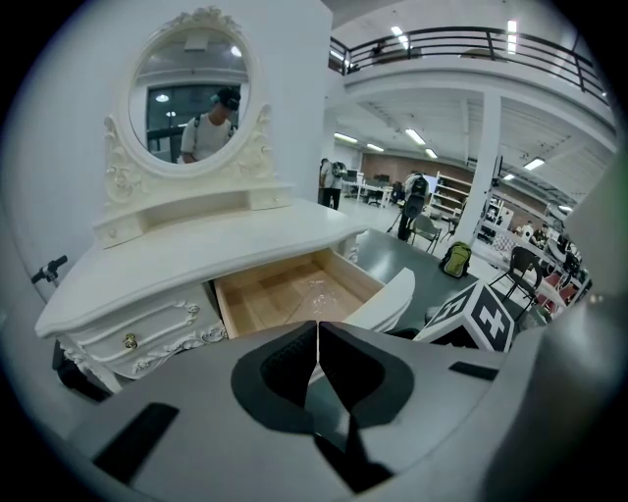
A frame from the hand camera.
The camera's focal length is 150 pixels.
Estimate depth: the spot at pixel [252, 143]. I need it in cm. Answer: approx. 48.1 centimeters
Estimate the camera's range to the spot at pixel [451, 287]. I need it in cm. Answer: approx. 128.5 centimeters
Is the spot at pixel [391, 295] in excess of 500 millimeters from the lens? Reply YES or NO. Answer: NO
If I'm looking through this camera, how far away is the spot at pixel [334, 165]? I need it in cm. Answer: approx. 338.5 centimeters
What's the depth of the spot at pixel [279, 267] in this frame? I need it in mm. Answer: approx. 418 millimeters
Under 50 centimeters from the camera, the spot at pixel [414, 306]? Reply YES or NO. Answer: NO
